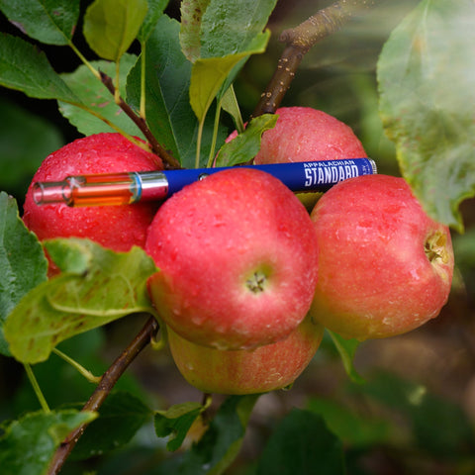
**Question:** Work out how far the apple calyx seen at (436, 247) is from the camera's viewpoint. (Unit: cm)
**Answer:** 37.1 centimetres

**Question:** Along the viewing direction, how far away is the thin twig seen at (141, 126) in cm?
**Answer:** 36.5 centimetres

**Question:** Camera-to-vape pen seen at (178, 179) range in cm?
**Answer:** 35.1 centimetres

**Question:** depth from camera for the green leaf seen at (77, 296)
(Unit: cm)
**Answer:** 31.2 centimetres

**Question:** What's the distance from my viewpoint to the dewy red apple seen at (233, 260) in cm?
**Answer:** 31.9 centimetres

